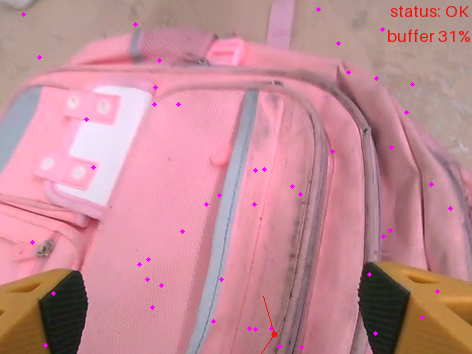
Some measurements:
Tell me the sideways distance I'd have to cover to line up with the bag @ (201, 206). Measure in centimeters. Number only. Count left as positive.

1.0

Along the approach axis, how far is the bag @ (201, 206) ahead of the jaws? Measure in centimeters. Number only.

12.2

